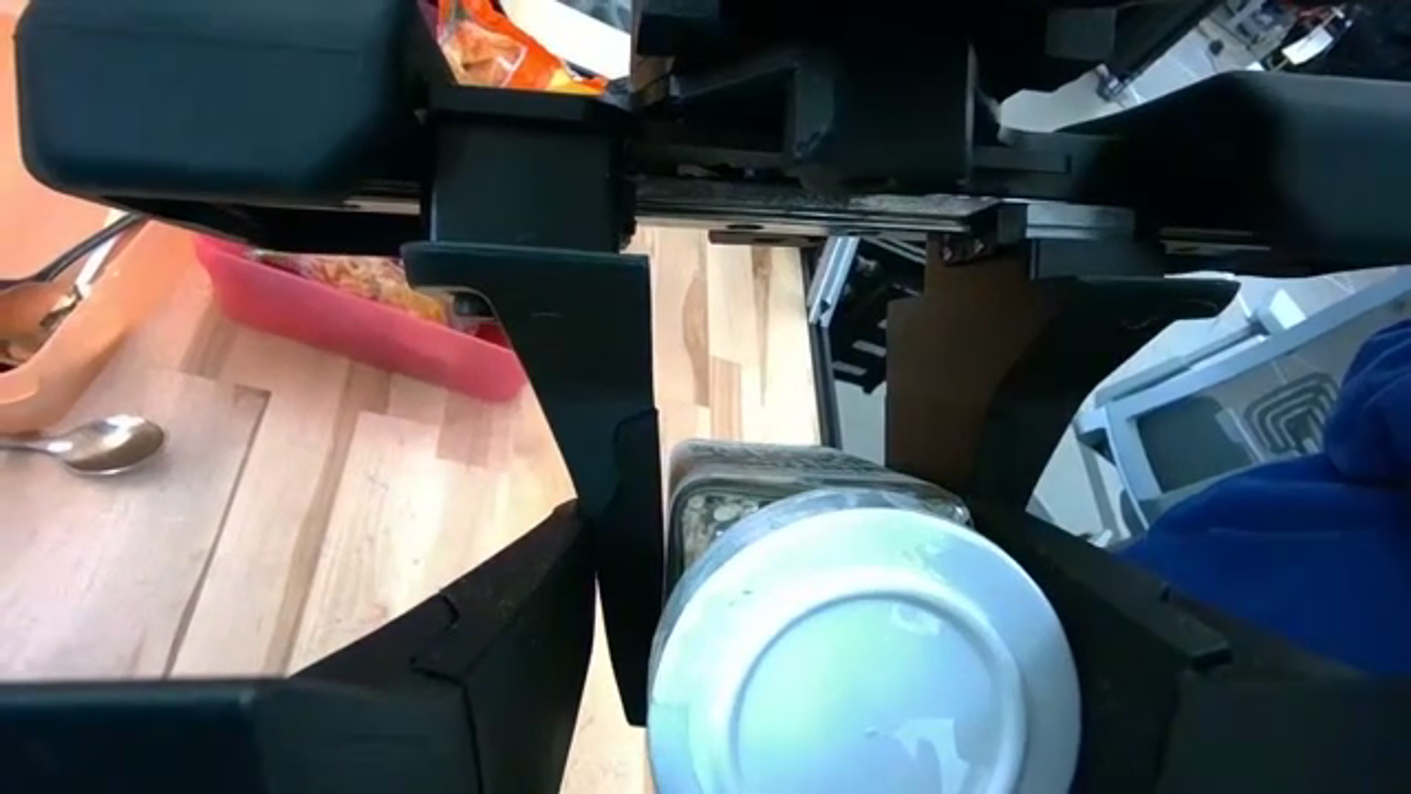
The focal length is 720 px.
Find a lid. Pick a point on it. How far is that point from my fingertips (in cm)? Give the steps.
Where the fingertips would meet: at (777, 528), depth ≈ 11.0 cm
Lid: at (865, 671), depth ≈ 6.9 cm
Ahead = object depth − fingertip depth = 6.9 − 11.0 = -4.1 cm
Right of the fingertips ≈ 0.5 cm
Down from the fingertips ≈ 0.7 cm
Straight-line distance = √(ahead² + right² + down²) = √((-4.1)² + 0.5² + 0.7²) = 4.2 cm
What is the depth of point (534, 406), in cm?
44.8
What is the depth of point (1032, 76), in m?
0.090
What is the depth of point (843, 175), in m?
0.084
